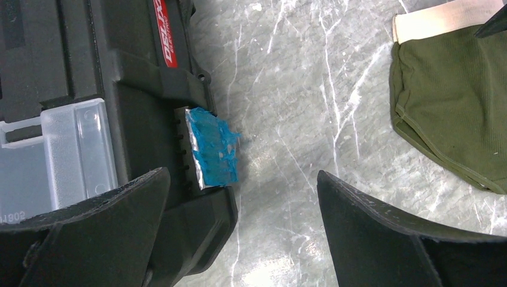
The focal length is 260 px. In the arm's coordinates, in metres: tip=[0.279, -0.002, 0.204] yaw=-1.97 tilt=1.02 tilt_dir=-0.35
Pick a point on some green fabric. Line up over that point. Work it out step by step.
Green fabric: pixel (448, 81)
Spot straight below the gripper: (260, 177)
Error right in the picture ≈ 0.240 m
Error up in the picture ≈ 0.122 m
Picture right, in the arm's axes = (cos(yaw), sin(yaw)) = (cos(-1.97), sin(-1.97)) = (-0.389, -0.921)
Picture up, in the arm's axes = (-sin(yaw), cos(yaw)) = (0.921, -0.389)
Move = error right × picture right + error up × picture up = 0.240 × (-0.389, -0.921) + 0.122 × (0.921, -0.389) = (0.019, -0.268) m
New position = tip + move = (0.279, -0.002) + (0.019, -0.268) = (0.298, -0.270) m
Length of the move = √(0.019² + (-0.268)²) = 0.269 m
Lined up before the move (within 0.02 m)? 0.269 ≥ 0.02, so no
